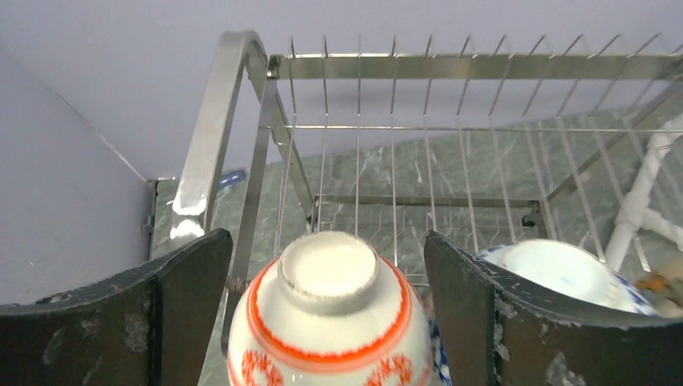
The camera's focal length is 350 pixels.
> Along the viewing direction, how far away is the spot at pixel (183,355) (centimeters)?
10.4
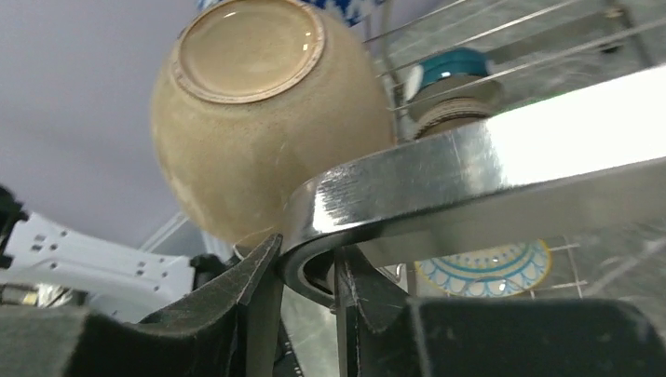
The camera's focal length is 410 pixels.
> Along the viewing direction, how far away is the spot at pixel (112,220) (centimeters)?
77.3
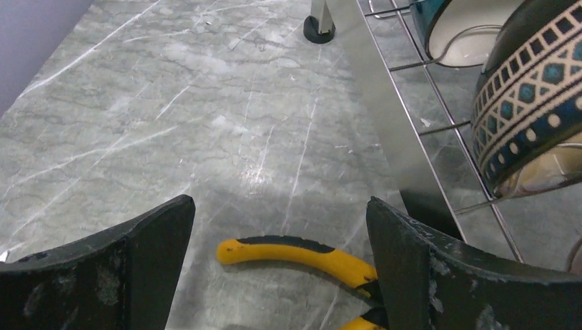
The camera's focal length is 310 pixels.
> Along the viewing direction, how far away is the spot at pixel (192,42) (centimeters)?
22.1
